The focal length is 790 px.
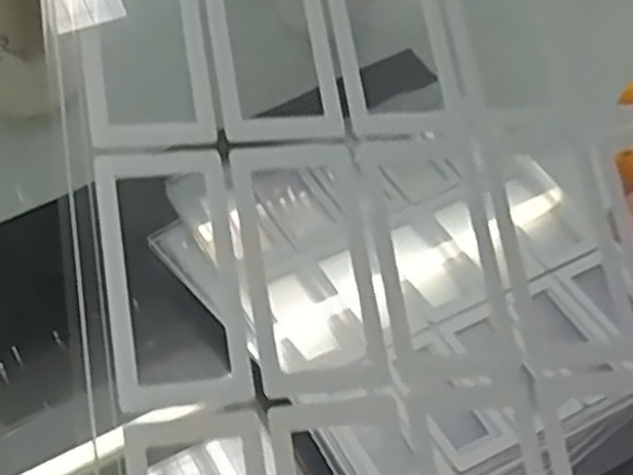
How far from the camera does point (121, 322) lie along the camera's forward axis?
0.731 feet

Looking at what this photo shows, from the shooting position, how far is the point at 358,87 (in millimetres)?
276

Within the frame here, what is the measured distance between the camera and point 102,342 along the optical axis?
0.220 meters

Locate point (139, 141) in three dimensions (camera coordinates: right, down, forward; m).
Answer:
(-0.057, -0.030, 0.248)

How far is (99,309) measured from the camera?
223mm

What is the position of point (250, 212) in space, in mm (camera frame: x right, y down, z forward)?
(-22, -7, 251)

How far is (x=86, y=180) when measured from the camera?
0.237 meters

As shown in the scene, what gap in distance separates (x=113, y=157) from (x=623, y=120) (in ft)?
0.612

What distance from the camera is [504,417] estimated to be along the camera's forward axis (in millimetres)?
253

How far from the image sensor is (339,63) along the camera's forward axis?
0.280m

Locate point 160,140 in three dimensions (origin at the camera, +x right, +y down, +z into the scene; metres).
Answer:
(-0.050, -0.030, 0.250)

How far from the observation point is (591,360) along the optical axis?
0.271 metres

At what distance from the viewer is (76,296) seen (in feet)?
0.732
